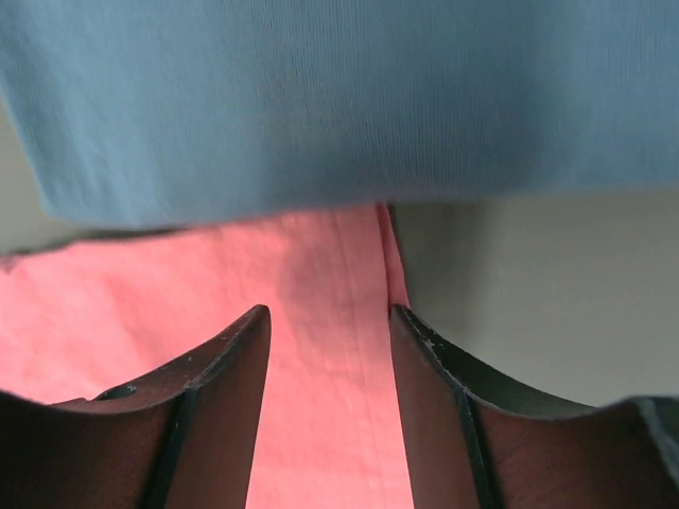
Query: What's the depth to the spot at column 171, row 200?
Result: 122 mm
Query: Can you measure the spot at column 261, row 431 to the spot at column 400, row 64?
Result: 159 mm
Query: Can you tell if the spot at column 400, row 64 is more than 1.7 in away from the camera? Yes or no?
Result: Yes
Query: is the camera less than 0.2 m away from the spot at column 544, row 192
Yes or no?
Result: Yes
